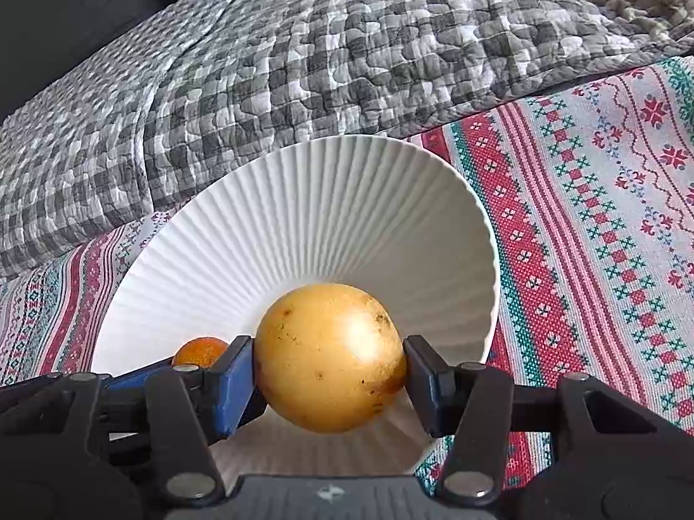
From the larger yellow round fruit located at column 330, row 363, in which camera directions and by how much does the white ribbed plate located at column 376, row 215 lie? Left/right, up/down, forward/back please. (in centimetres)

right 2.3 centimeters / up 4.4 centimeters / forward 10.9 centimeters

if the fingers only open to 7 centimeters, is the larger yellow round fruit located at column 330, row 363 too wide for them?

no

